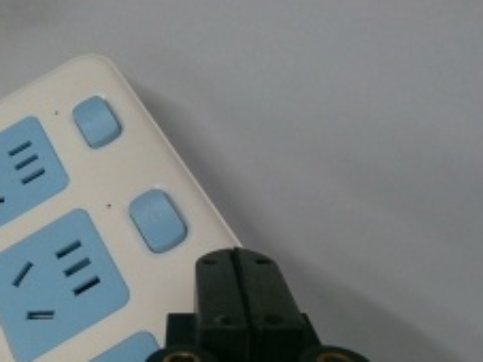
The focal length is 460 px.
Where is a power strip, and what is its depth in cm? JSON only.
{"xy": [84, 216], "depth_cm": 13.0}
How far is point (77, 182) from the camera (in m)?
0.136
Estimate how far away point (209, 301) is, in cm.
8.1
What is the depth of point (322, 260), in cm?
14.2
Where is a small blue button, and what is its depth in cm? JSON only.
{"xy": [92, 113], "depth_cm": 14.4}
